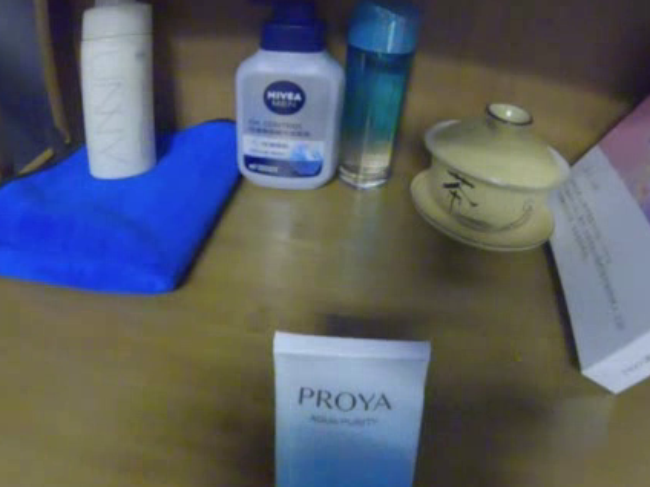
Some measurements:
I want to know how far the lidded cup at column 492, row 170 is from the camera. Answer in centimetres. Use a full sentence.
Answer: The camera sees the lidded cup at column 492, row 170 at a depth of 23.7 cm.
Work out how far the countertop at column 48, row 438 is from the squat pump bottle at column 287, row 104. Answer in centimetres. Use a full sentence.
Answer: As the crow flies, the countertop at column 48, row 438 to the squat pump bottle at column 287, row 104 is 22.2 cm.
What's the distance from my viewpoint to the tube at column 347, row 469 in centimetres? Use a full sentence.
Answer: The photo places the tube at column 347, row 469 at a depth of 11.3 cm.
